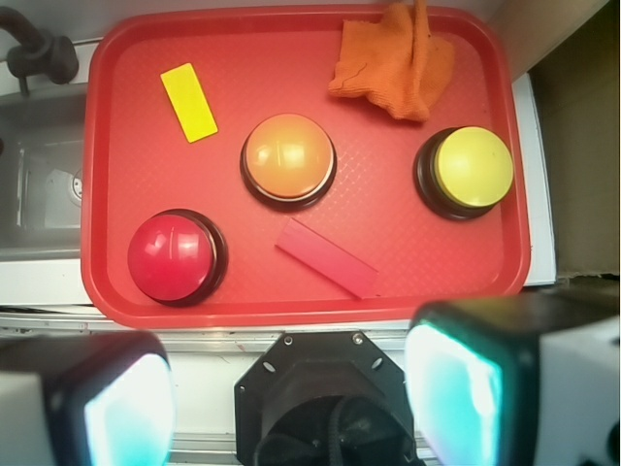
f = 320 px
If you measured straight from the spot at (201, 366) to the spot at (13, 127) with a ruler, what would you get?
[A] 318 millimeters [B] 633 millimeters
A
If you measured straight from the spot at (145, 190) to the spot at (502, 30) with a ruler, what would you get?
[A] 213 millimeters [B] 693 millimeters [C] 384 millimeters [D] 1251 millimeters
C
If you measured straight from the spot at (188, 236) to the spot at (331, 121) with a ruler, what would you get?
[A] 171 millimeters [B] 98 millimeters
A
Find the depth of the spot at (188, 236).
[A] 420 millimeters [B] 151 millimeters [C] 701 millimeters [D] 252 millimeters
D
please estimate depth for the spot at (502, 30)
[A] 586 millimeters [B] 294 millimeters [C] 1168 millimeters [D] 148 millimeters
B
